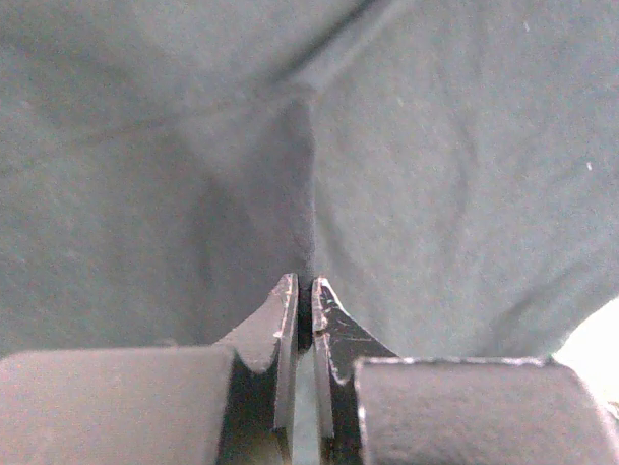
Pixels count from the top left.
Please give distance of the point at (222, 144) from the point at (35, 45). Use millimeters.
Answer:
approx. 99 mm
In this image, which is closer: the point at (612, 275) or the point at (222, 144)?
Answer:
the point at (222, 144)
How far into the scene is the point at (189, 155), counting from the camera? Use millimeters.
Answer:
approx. 215 mm
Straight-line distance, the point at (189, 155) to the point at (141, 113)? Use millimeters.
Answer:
approx. 32 mm
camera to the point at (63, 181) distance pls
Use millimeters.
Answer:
approx. 206 mm
